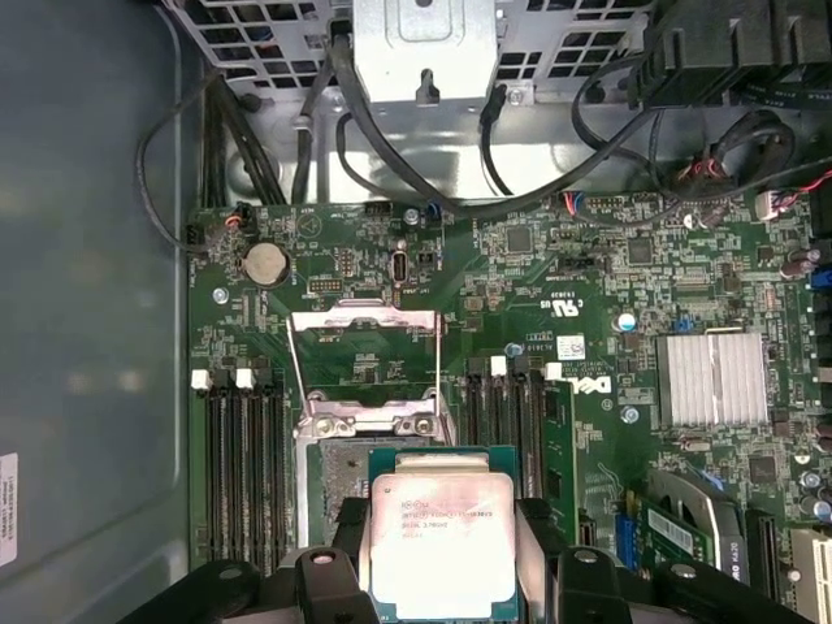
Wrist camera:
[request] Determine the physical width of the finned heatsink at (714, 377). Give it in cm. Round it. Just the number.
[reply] 5
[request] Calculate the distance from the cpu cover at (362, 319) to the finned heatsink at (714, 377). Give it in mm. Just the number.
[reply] 164
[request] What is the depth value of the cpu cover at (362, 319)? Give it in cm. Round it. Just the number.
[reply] 25
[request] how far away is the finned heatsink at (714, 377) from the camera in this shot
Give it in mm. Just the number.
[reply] 232
